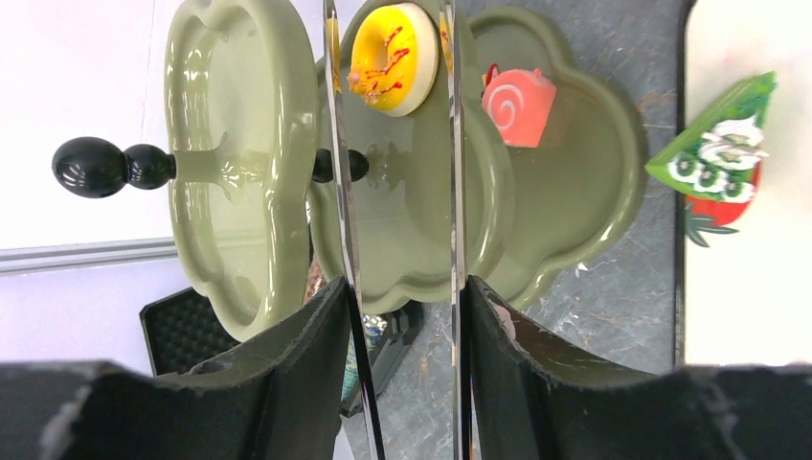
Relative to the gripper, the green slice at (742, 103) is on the right.
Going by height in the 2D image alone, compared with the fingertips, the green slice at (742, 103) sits higher.
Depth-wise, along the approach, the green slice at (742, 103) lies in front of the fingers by 113 millimetres.
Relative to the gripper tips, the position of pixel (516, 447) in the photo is lower.
